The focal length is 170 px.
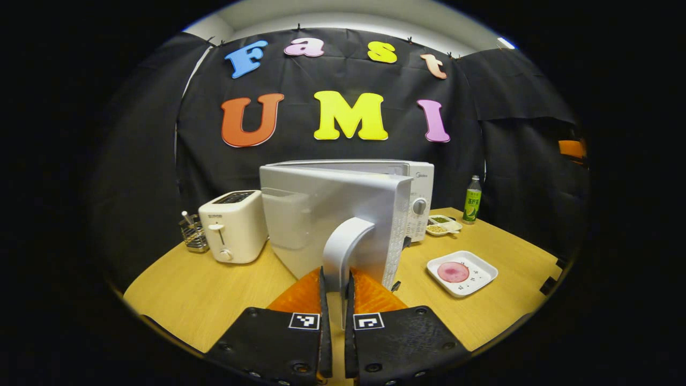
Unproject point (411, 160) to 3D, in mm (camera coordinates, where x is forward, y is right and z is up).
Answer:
(751, 330, 191)

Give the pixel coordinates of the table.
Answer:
(214,300)

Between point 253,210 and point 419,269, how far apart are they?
0.385m

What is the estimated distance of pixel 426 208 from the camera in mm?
379

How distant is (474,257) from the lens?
29.2 cm

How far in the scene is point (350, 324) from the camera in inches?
2.32

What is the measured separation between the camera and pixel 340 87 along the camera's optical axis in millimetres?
661

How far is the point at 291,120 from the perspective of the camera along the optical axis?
0.654m

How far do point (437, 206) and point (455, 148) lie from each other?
1.279 feet

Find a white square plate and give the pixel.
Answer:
(479, 281)

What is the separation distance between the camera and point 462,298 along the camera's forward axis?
0.186 meters

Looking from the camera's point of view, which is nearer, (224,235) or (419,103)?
(224,235)

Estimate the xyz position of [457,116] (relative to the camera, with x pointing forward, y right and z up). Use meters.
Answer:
(0.727, 0.672, 0.528)

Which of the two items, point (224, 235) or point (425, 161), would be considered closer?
point (224, 235)

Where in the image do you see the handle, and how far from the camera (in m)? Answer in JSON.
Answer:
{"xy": [345, 252], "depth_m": 0.106}

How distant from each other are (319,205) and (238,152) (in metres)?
0.680

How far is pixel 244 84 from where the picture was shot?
1.846ft

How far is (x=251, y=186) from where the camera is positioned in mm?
674

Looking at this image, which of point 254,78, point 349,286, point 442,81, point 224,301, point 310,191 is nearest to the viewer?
point 349,286

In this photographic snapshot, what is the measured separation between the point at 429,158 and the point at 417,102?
0.347 m
